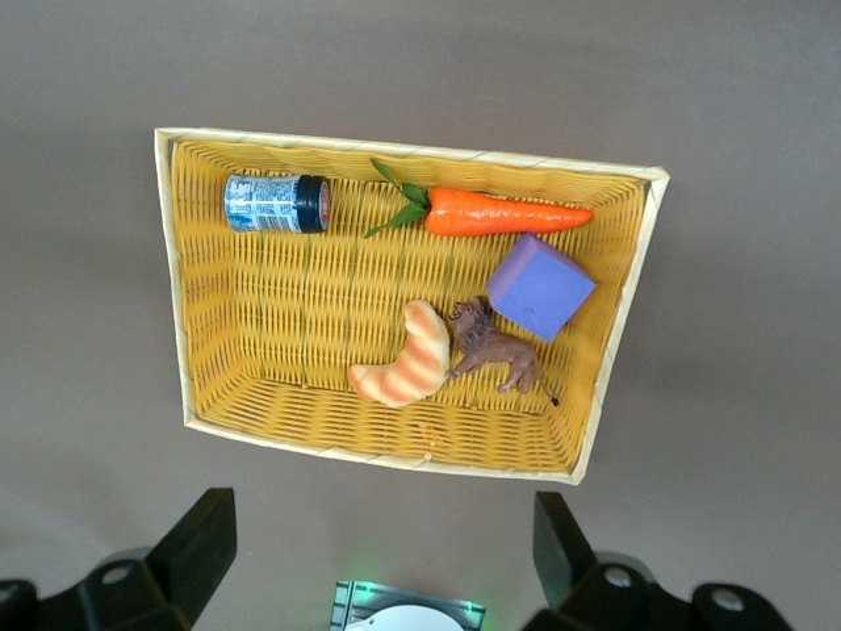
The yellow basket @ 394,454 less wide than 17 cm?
No
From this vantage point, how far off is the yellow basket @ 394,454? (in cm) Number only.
49.0
